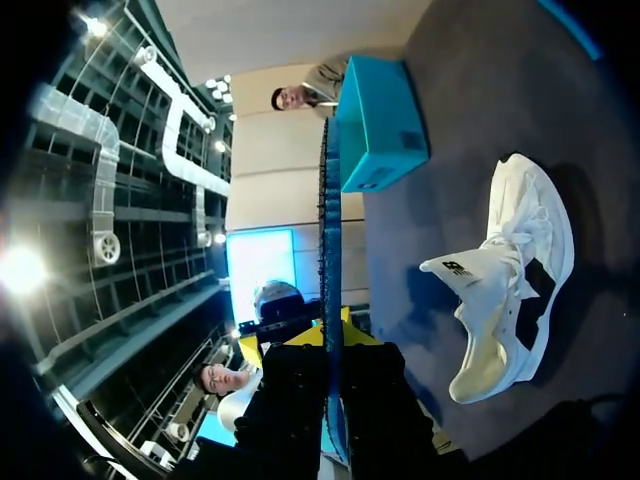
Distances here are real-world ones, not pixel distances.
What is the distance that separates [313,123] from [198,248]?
5.057m

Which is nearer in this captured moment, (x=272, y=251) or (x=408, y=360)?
(x=408, y=360)

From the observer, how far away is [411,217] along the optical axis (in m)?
0.521

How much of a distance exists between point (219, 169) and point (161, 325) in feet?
14.668

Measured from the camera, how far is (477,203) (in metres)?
0.276

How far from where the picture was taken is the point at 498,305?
13.4 centimetres

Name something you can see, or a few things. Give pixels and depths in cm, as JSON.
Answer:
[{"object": "insole", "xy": [329, 241], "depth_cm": 8.3}, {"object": "shoe", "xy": [510, 290], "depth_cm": 13.4}]

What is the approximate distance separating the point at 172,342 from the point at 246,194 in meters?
4.342

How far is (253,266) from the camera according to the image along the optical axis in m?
1.827

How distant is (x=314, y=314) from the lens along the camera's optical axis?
0.279 m

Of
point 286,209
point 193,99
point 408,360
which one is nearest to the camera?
point 408,360

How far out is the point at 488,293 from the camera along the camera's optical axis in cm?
12.5

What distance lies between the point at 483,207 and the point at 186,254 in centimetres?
637.6

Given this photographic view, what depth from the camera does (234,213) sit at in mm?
1980

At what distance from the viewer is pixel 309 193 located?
2.121 meters

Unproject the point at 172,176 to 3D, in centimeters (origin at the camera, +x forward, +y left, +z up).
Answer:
(364.4, 376.8, 161.8)

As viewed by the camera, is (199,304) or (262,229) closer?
(262,229)

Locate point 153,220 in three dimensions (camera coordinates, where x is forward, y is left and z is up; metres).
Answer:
(3.446, 4.098, 0.577)
